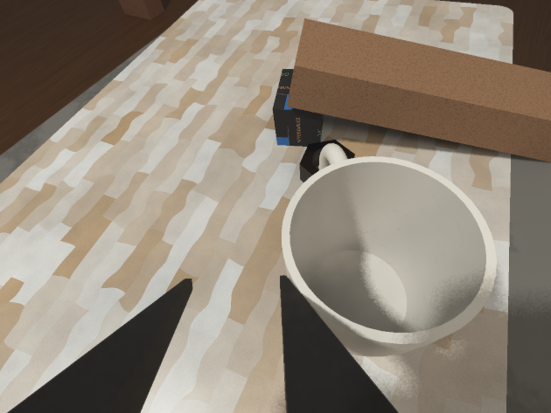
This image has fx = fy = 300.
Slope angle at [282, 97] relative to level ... 0 degrees
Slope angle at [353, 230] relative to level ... 82 degrees
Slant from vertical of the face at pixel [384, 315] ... 90 degrees
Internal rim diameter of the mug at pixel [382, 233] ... 7.6cm
